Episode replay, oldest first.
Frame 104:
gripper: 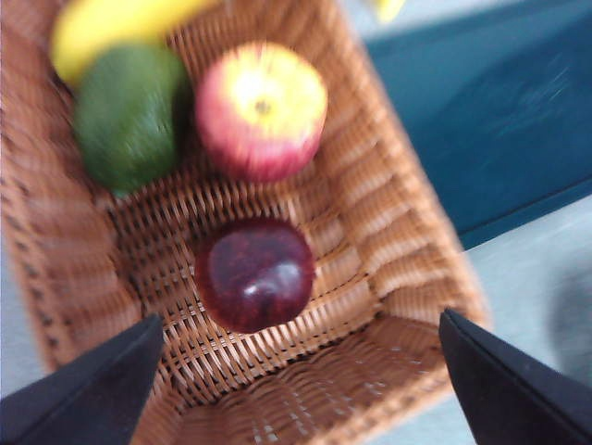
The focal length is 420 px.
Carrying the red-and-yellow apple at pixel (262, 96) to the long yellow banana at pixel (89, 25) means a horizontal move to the left in the frame.
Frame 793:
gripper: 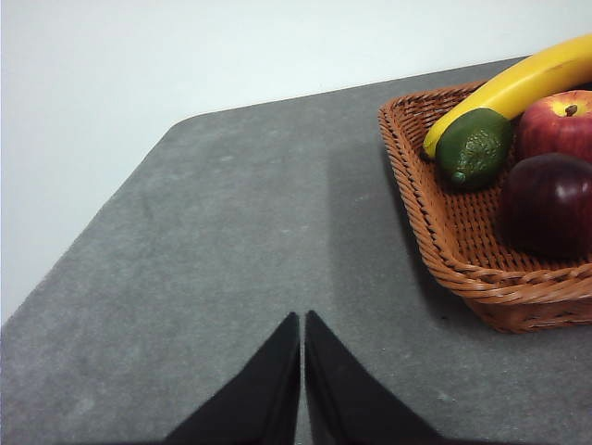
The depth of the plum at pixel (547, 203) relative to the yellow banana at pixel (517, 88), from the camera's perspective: closer.
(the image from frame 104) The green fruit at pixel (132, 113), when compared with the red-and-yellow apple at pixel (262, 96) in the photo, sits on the left.
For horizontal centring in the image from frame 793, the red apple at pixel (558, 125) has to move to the left.
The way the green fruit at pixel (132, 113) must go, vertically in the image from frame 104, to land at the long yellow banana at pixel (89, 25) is up.
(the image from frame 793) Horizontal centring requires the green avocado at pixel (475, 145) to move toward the left.
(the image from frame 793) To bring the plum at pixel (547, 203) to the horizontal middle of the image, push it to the left.
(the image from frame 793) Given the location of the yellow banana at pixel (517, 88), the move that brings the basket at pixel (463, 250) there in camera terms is 0.07 m to the right, 0.14 m up and 0.07 m forward.
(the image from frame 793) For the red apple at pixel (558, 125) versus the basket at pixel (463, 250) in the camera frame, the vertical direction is up.
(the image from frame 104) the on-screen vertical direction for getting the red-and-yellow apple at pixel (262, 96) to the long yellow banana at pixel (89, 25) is up
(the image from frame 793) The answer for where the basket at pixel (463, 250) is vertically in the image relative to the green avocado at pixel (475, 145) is down.
